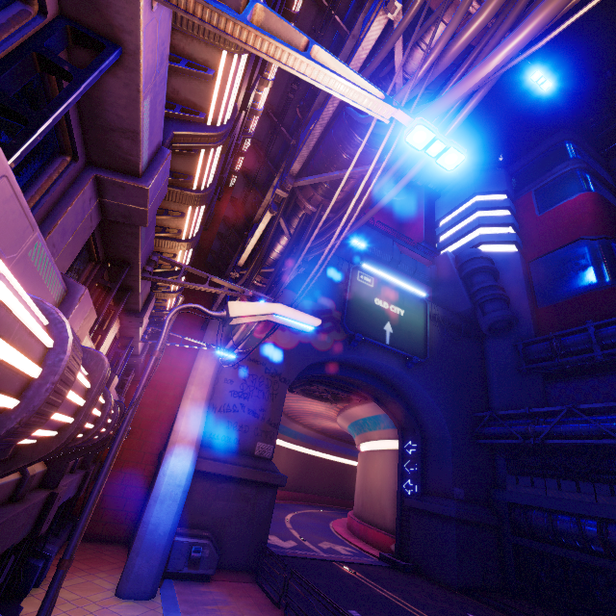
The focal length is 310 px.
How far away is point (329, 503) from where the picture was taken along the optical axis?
57.6 metres

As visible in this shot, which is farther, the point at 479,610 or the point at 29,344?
the point at 479,610

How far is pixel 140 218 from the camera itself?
4.40 meters

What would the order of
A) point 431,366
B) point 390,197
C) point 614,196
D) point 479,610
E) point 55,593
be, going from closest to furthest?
1. point 55,593
2. point 390,197
3. point 479,610
4. point 431,366
5. point 614,196

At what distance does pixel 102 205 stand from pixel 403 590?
21.6 metres

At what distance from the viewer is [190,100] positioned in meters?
4.51

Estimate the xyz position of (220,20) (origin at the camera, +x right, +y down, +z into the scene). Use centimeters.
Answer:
(-70, -230, 246)

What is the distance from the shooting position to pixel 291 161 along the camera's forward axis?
8.49 metres

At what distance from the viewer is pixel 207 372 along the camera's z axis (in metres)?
14.6

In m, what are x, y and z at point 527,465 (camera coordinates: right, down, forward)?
(14.89, 10.66, 20.86)

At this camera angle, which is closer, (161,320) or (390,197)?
(390,197)

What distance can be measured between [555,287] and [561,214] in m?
7.56

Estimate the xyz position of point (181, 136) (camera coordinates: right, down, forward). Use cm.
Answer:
(-191, -260, 465)

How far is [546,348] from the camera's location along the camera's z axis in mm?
24469

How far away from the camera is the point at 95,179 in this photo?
3.70 meters

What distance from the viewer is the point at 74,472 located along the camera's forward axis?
919 centimetres

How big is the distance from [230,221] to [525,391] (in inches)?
1014

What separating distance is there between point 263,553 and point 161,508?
6661 mm

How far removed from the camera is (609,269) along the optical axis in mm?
24609

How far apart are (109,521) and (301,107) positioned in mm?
18884

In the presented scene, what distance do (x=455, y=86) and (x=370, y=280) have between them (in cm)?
1980

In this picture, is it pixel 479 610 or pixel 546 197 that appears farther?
pixel 546 197

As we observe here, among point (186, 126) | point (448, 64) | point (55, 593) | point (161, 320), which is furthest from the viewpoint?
point (161, 320)
